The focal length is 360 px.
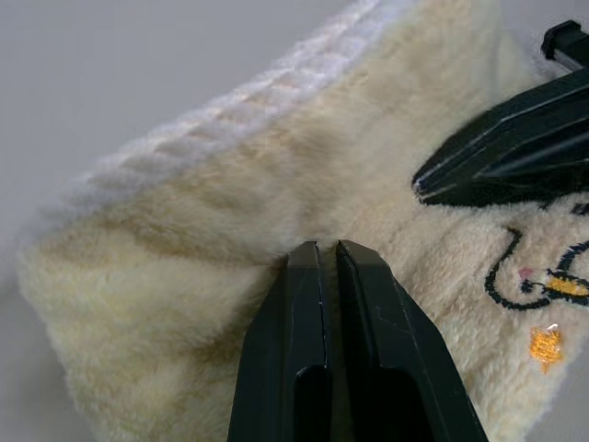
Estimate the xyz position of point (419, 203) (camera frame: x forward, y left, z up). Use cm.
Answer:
(10.6, -3.7, 0.6)

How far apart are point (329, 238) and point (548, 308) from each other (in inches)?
2.20

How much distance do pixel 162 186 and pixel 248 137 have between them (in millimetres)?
22

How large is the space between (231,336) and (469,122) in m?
0.092

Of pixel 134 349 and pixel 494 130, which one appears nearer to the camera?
pixel 134 349

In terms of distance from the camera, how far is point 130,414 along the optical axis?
0.244 ft

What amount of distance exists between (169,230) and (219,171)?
1.7cm

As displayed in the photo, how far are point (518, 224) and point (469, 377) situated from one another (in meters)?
0.049

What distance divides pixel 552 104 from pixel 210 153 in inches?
3.79

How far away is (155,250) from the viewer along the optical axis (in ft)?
0.267

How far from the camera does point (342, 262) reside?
83 mm

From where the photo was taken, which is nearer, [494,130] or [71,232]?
[71,232]

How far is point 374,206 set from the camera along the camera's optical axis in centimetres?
10.3

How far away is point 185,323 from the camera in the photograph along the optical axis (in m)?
0.082

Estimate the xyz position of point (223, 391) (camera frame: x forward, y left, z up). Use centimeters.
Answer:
(7.8, 1.5, -3.7)

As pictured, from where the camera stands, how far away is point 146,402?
0.076m

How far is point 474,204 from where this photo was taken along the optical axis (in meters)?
0.105

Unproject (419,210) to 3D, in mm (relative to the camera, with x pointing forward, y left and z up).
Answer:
(106, -36, 4)

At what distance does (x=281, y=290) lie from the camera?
75 millimetres

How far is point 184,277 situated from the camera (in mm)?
83
